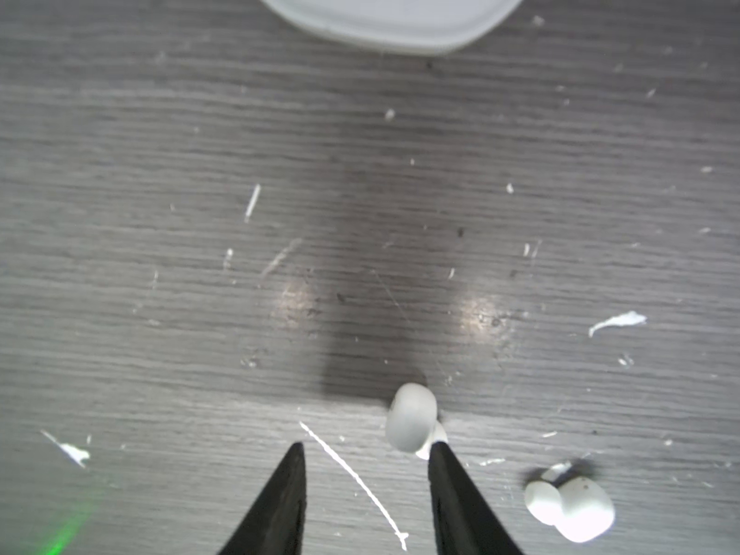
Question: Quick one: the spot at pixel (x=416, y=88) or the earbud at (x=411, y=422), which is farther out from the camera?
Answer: The earbud at (x=411, y=422) is the farther one.

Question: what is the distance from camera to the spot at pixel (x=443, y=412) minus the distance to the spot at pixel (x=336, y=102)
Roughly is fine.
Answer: Roughly 3 cm.

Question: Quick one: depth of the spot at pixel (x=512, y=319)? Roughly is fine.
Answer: About 10 cm.

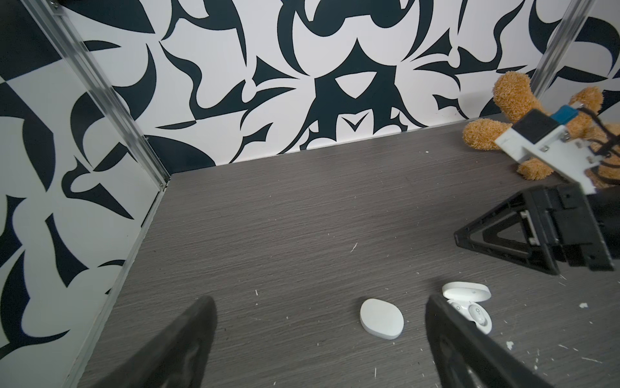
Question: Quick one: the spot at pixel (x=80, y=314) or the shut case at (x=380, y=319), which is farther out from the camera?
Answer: The spot at pixel (x=80, y=314) is the farther one.

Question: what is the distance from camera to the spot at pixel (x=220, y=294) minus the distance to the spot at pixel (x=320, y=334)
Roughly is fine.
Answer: Roughly 5 cm.

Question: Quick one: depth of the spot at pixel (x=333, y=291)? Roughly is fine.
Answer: About 36 cm.

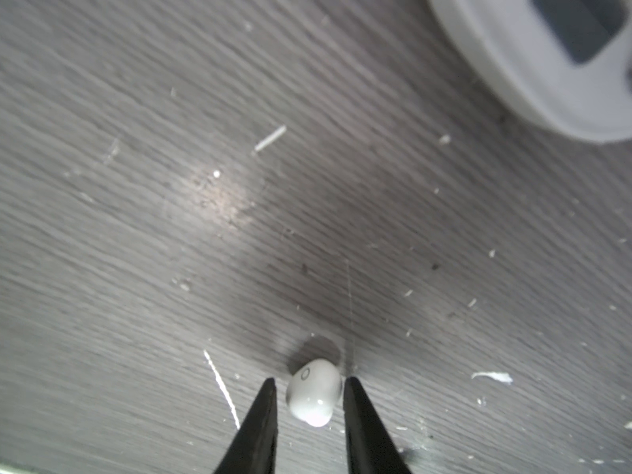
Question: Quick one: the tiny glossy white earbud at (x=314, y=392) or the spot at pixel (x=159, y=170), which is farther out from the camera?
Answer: The tiny glossy white earbud at (x=314, y=392) is the farther one.

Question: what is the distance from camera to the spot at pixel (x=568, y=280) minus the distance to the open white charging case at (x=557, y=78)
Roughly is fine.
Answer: Roughly 4 cm.

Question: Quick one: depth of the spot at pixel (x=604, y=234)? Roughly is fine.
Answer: About 8 cm.

